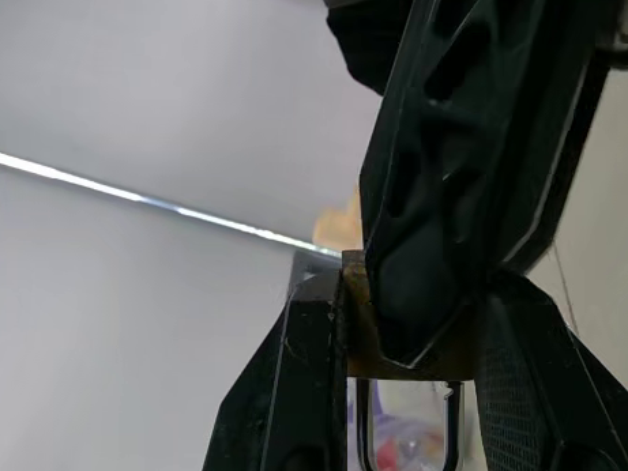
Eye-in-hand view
Q1. How far into the scene is the padlock seen at (364,357), counting from the camera?
A1. Approximately 9.1 cm.

Q2. Distance from camera to pixel (501,204): does it exceed 6 cm? (yes/no)
A2. Yes.

Q3. Can you tell how far pixel (439,59) is from the camera?
A3. Approximately 8.0 cm.

Q4. Pixel (330,345) — depth?
A4. Approximately 7.0 cm.

Q5. Based on this photo, what's the distance between the padlock seen at (364,357) and pixel (358,328)?
A5. Approximately 0.5 cm.

Q6. Could you work out the distance between pixel (501,204) and pixel (439,59)?
A6. Approximately 2.4 cm.

